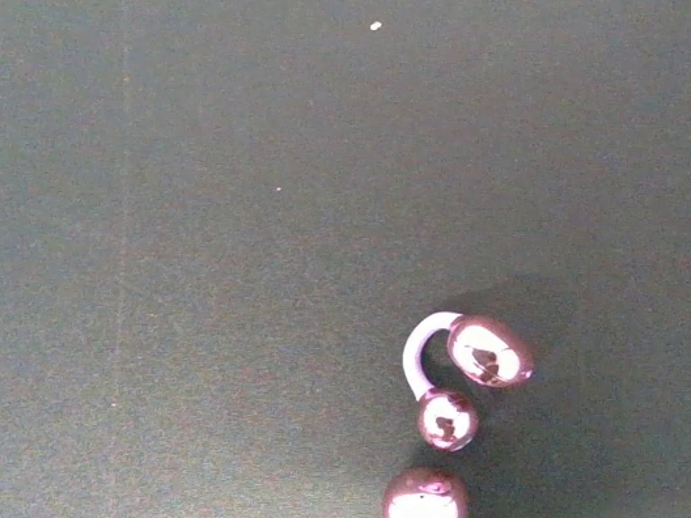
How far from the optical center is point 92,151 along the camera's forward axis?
0.161m

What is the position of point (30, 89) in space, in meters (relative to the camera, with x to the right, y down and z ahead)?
(-0.087, -0.047, 0.169)

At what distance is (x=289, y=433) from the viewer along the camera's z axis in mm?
135

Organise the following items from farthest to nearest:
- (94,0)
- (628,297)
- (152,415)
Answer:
(94,0)
(152,415)
(628,297)

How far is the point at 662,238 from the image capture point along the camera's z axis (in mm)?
121

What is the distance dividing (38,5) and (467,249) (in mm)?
141

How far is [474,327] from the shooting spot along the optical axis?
115 millimetres

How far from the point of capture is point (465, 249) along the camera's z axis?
132 millimetres

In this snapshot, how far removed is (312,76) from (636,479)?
0.404ft

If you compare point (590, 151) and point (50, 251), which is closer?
point (590, 151)

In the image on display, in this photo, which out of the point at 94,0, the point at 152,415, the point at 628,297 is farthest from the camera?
the point at 94,0

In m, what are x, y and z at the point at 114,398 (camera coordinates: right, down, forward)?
(-0.057, 0.035, 0.147)

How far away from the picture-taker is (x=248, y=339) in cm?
14.1

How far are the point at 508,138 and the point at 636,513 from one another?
0.294 ft

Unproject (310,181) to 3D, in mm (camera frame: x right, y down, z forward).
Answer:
(-8, -19, 144)

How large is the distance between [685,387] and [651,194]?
4.4 centimetres

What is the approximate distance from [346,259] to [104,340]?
0.066m

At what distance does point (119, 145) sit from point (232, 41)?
0.041 meters

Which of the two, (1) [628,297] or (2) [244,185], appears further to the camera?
(2) [244,185]

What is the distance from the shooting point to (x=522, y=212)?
13.0cm

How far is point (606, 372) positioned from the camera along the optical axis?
12.0 cm

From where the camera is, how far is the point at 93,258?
0.155m

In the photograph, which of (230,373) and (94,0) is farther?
(94,0)
